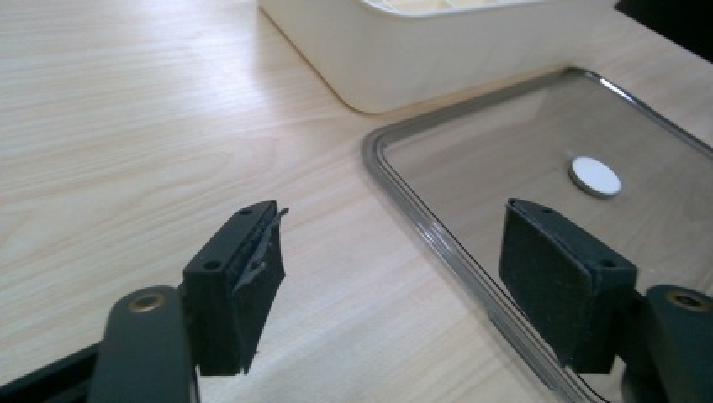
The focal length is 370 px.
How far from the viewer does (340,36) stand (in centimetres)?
22.7

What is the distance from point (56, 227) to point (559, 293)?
0.673ft

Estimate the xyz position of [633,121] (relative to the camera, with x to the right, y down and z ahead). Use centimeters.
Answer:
(25.4, -7.4, 33.3)

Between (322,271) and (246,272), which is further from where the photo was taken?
(322,271)

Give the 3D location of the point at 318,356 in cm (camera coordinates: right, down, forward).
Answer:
(-1.7, 6.8, 15.9)

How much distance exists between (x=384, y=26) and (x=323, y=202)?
0.338 feet

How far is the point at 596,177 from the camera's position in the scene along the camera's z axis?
265mm

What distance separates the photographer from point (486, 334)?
0.179m

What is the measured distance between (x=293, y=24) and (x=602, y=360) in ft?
0.920

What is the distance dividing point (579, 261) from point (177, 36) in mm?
303

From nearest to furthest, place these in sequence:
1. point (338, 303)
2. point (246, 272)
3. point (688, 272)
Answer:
point (246, 272), point (338, 303), point (688, 272)

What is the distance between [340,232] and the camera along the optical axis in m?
0.198

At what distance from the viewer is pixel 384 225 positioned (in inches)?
8.12

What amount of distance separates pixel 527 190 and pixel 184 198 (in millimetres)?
214

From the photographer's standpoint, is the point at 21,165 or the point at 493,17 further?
the point at 493,17

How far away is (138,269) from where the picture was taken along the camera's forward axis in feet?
0.543

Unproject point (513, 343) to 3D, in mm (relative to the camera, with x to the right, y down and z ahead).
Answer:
(77, 70, 179)

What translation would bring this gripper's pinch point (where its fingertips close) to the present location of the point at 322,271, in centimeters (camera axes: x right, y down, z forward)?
(-2.7, 2.7, 6.9)

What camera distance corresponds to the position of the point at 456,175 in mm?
242

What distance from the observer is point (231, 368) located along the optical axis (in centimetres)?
6.6

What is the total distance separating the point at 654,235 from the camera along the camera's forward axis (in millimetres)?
245

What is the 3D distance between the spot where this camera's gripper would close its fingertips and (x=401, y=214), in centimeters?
10.1

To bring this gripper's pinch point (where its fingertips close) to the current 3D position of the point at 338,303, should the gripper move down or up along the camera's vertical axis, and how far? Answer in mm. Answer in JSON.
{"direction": "down", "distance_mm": 41}

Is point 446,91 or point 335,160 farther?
point 446,91

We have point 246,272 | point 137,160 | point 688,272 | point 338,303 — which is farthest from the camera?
point 688,272

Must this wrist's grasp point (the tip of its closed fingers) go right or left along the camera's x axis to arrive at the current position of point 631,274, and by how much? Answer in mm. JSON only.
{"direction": "right", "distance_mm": 42}

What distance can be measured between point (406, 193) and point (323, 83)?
0.369 feet
